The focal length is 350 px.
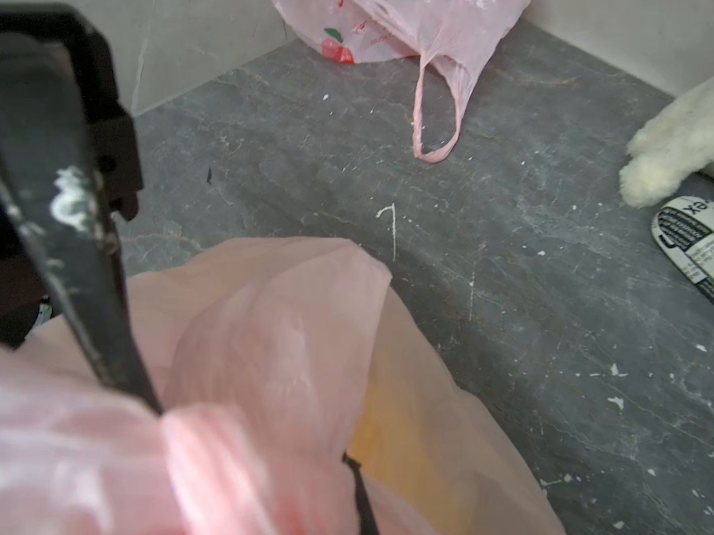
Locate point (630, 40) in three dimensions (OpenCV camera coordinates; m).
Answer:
(0.364, -0.283, 0.490)

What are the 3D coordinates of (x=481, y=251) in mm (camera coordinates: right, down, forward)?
(122, -15, 353)

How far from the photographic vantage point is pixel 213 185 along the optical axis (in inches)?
16.08

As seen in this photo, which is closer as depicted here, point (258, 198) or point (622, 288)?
point (622, 288)

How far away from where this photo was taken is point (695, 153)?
327 mm

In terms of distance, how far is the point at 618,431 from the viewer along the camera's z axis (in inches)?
10.69

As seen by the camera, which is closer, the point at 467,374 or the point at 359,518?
the point at 359,518

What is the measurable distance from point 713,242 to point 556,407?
0.187 meters

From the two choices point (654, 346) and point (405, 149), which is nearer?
point (654, 346)

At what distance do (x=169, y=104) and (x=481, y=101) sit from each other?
1.403 ft

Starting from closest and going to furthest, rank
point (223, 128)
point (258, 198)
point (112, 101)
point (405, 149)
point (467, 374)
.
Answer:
point (112, 101), point (467, 374), point (258, 198), point (405, 149), point (223, 128)

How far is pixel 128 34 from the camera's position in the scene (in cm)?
48.8

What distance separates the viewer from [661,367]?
293 millimetres

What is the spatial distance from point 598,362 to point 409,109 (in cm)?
33.9

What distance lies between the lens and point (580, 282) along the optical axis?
33.3cm

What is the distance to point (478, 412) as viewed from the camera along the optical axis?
278 millimetres

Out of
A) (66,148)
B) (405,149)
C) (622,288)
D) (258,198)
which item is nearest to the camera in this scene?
(66,148)

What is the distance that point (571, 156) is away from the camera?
1.342 ft

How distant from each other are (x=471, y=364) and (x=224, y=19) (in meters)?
0.600

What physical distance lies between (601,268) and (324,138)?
32.7 cm

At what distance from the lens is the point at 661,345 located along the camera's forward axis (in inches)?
11.90

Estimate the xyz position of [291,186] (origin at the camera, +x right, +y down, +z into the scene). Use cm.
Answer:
(-7.7, -8.7, 40.3)

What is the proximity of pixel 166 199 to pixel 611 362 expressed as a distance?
47.0cm
